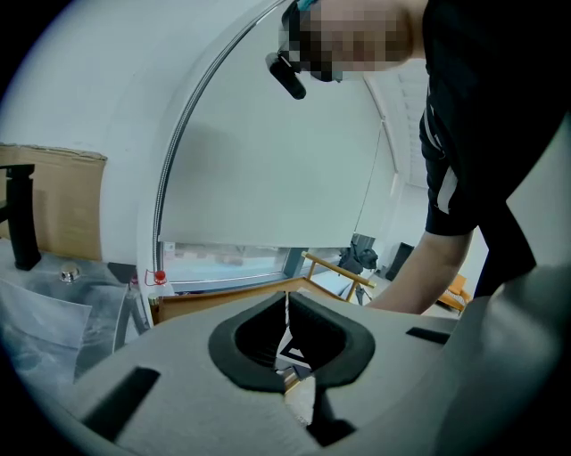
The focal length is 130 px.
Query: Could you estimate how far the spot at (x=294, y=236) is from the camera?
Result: 84.9 centimetres
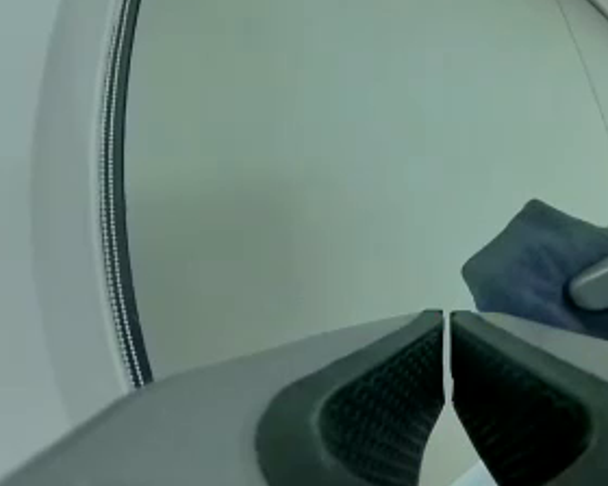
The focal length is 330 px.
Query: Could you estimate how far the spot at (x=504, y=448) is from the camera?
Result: 8.2 centimetres
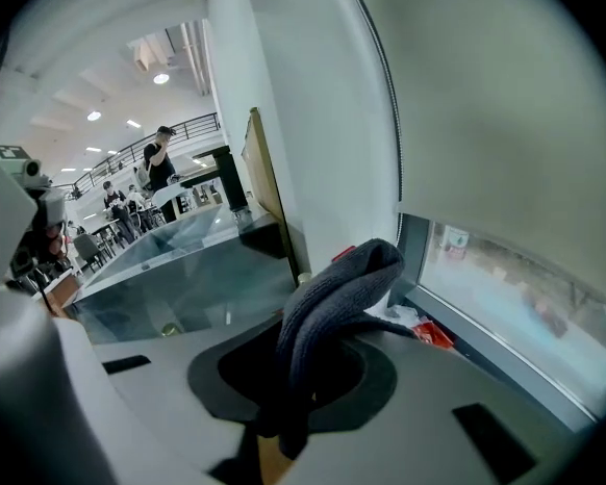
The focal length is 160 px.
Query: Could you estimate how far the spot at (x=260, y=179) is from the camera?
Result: 35.8 centimetres
